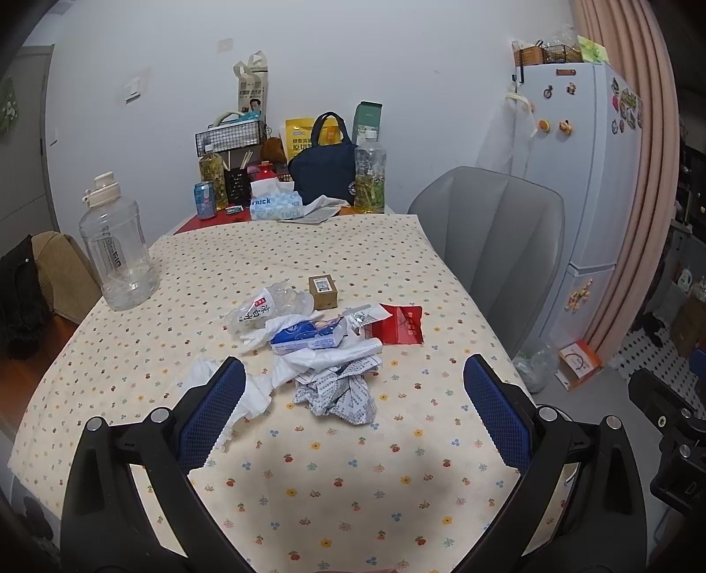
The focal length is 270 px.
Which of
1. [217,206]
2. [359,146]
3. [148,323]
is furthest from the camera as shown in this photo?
[217,206]

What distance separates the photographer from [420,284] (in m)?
0.414

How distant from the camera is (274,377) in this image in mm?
226

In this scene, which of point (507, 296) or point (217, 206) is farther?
point (217, 206)

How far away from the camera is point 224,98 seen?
79.4 cm

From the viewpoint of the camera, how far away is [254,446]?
0.190 metres

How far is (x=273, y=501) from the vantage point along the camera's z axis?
14.9 cm

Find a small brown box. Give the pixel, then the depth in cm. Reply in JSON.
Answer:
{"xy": [323, 291], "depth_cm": 34.8}

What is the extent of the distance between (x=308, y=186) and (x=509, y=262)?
59.0 centimetres

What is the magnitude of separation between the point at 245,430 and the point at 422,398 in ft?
0.552

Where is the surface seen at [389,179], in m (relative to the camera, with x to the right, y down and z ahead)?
(0.157, -0.444, 1.103)

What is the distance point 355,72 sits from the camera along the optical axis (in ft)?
2.764

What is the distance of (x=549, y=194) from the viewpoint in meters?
0.518

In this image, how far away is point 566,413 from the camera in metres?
0.841

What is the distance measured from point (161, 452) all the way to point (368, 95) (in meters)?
1.173

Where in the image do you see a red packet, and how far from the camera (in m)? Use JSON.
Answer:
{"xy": [399, 324], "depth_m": 0.312}

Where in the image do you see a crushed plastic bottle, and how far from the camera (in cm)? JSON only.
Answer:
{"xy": [269, 309], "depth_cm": 28.8}

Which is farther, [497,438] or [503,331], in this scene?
[503,331]

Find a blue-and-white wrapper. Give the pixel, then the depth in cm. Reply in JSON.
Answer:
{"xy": [309, 337], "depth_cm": 26.1}

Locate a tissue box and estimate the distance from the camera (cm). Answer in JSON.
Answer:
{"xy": [276, 204], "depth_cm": 65.1}

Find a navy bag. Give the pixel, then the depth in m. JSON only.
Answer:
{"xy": [327, 165], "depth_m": 0.725}

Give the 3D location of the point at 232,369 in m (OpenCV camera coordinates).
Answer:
(-0.048, 0.035, 0.096)

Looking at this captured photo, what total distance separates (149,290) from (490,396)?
0.499 metres
